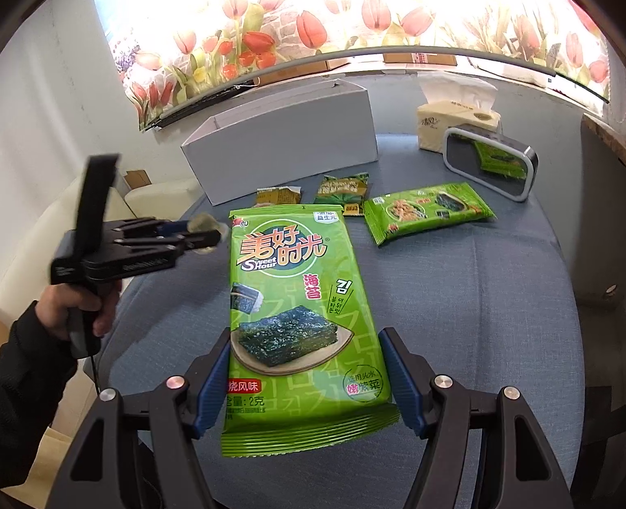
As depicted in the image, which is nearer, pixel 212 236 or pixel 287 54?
pixel 212 236

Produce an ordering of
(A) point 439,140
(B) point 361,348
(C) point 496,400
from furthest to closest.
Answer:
1. (A) point 439,140
2. (B) point 361,348
3. (C) point 496,400

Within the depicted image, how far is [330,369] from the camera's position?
9.6 cm

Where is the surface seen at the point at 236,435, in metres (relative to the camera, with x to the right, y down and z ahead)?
(-0.031, 0.074, 0.080)

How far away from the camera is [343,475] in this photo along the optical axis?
11.7 cm

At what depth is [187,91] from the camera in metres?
0.555

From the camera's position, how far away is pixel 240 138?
0.323m

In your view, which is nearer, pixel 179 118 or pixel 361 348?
pixel 361 348

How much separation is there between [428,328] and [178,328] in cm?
24.5

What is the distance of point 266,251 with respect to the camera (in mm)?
136

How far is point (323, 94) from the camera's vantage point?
456mm

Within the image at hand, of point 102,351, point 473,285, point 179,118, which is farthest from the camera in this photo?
point 179,118

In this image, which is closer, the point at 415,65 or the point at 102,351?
the point at 102,351

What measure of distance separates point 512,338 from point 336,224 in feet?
0.555

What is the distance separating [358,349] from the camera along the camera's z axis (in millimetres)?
103

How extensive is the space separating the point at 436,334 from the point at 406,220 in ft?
0.379

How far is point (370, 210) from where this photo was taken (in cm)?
27.7

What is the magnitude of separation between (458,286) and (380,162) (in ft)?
0.825

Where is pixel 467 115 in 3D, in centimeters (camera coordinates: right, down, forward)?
(23.2, -21.2, 28.1)

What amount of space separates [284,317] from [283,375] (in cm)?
2.7

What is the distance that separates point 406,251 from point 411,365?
167mm

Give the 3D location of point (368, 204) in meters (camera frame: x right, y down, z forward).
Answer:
(0.065, -0.059, 0.287)

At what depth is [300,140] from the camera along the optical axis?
0.340 meters
